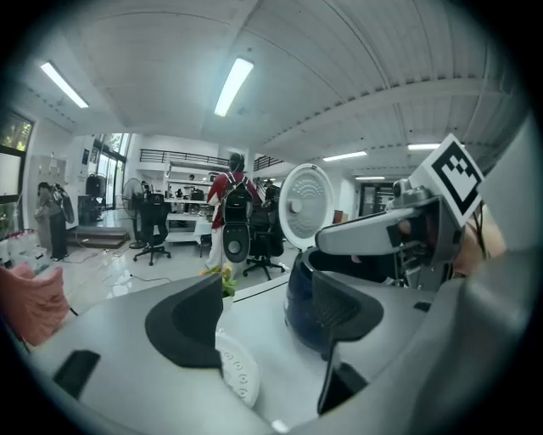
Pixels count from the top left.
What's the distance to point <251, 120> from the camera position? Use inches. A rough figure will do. around 95in
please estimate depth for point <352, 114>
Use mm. around 1601mm
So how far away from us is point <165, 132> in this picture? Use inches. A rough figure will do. around 88in
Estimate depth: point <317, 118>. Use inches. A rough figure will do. around 82in
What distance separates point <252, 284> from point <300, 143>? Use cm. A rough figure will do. around 361cm
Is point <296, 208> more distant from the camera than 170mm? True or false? true
